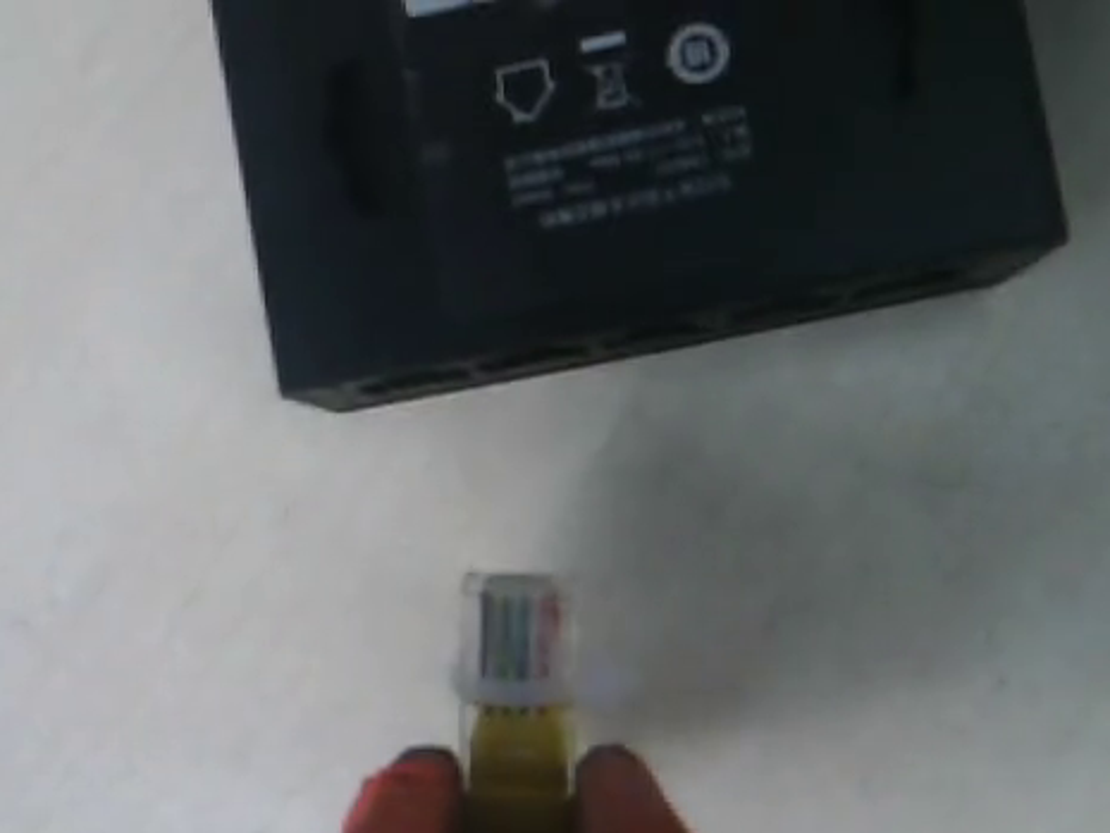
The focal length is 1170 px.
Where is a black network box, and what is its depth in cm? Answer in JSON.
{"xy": [502, 189], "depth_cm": 12.1}
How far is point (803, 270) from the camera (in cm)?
11.8
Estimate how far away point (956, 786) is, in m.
0.138
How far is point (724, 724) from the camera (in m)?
0.141
